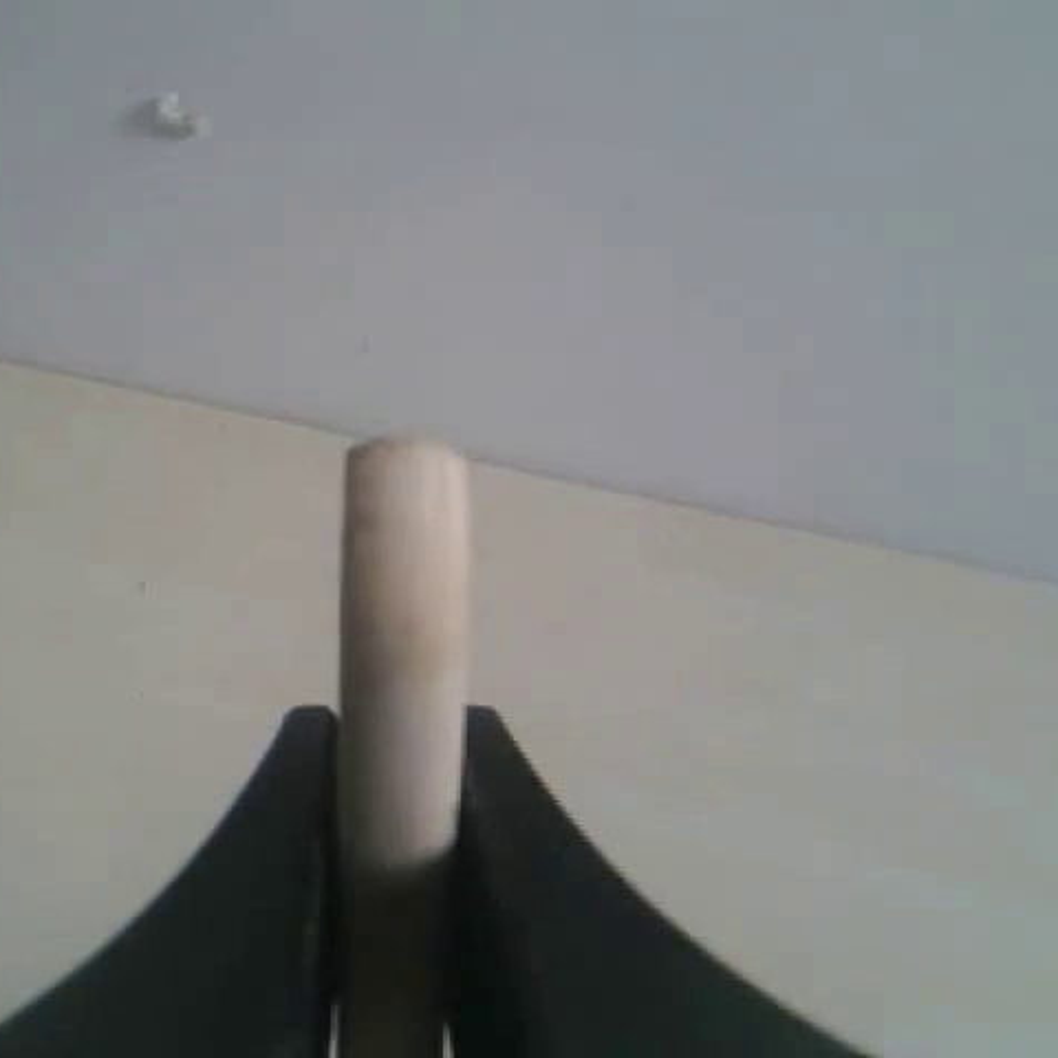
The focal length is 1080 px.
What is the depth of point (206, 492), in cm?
42.9
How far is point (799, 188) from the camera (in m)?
0.371
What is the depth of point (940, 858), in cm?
32.5
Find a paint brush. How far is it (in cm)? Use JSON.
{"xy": [404, 596], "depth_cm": 8.7}
